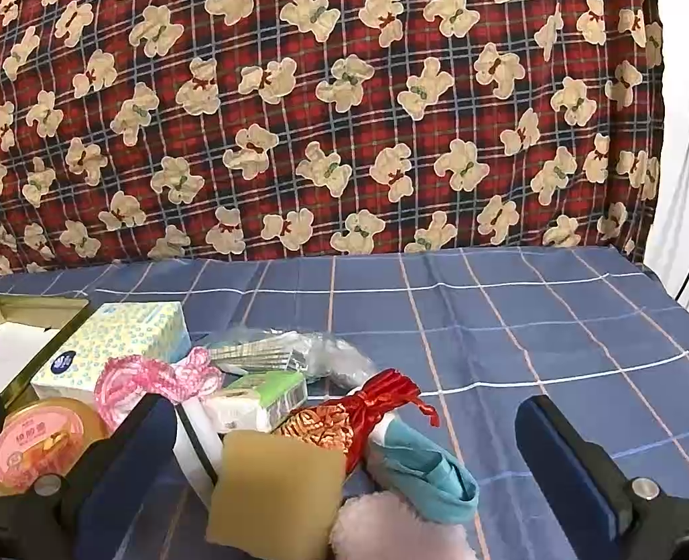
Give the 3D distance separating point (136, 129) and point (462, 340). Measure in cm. 47.4 centimetres
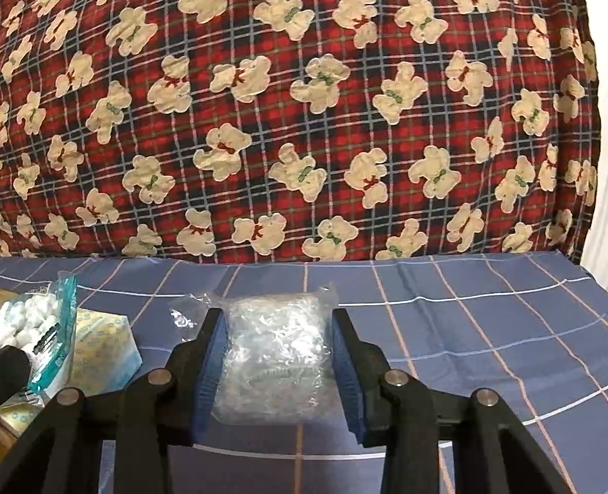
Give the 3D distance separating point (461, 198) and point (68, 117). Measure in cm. 56.8 centimetres
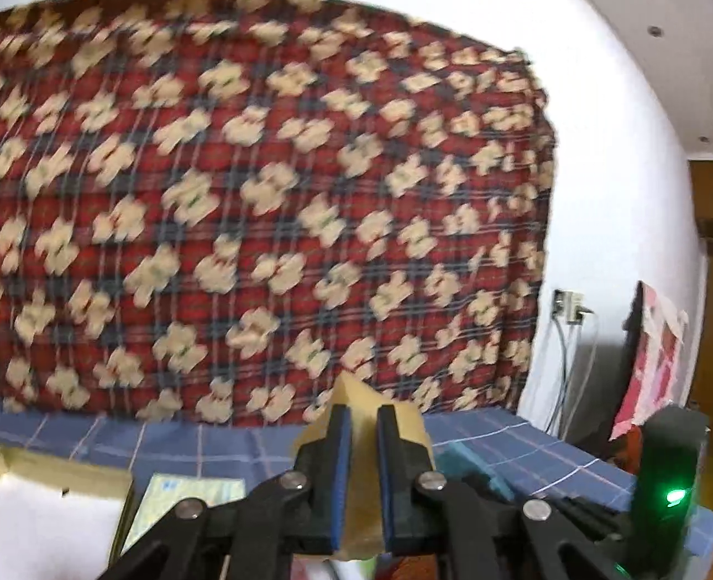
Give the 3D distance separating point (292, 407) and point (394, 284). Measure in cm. 26.9 centimetres
